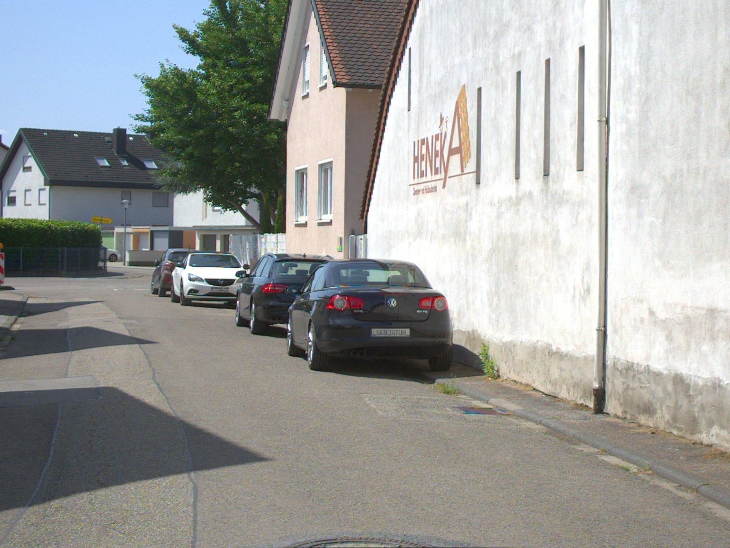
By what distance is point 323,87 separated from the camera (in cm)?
3861

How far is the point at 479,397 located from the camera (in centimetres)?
1704

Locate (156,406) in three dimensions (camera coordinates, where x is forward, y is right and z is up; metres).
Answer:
(14.67, -1.96, -1.23)

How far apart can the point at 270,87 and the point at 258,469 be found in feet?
134

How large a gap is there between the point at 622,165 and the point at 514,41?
4518 millimetres

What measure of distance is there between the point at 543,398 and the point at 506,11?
5311 millimetres

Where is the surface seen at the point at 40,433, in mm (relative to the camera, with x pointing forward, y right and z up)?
(13091, -2711, -1319)

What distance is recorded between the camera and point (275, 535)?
8.20 meters

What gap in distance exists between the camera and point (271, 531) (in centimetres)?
832

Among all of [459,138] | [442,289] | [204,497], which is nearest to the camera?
[204,497]

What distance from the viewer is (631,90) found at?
1421cm

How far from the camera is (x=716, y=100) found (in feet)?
40.0

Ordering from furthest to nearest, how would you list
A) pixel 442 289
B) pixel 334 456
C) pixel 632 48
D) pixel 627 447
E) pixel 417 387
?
pixel 442 289, pixel 417 387, pixel 632 48, pixel 627 447, pixel 334 456

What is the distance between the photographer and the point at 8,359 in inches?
861

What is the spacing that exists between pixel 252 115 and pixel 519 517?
136 feet

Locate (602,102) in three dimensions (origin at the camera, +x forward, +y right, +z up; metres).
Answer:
(15.08, 2.30, 1.64)

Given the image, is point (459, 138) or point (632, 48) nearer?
point (632, 48)

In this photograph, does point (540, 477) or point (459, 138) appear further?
point (459, 138)

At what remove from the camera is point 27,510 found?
932 centimetres

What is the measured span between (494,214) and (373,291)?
1.90 meters

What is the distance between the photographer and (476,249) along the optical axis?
2060cm

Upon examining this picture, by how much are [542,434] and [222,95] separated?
37121mm

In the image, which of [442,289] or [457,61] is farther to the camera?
[457,61]
